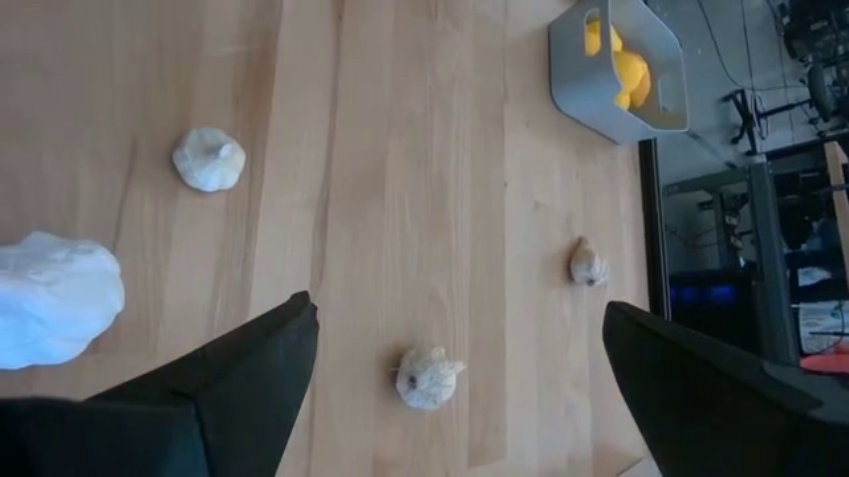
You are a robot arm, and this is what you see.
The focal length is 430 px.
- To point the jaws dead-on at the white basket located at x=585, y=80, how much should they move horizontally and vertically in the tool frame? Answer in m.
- Right 0.162 meters / up 0.057 meters.
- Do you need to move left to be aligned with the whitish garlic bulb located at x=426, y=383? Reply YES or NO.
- YES.
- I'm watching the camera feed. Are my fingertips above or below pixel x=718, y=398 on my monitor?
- Above.
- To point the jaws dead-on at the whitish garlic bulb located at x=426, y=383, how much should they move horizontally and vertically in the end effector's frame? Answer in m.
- Left 0.012 meters / down 0.138 meters.
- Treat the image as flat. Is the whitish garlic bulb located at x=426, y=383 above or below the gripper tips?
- Below.
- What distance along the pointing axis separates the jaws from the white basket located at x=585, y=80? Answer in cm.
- 40.7 centimeters.
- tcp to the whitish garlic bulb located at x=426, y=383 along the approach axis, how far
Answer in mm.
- 145 millimeters.
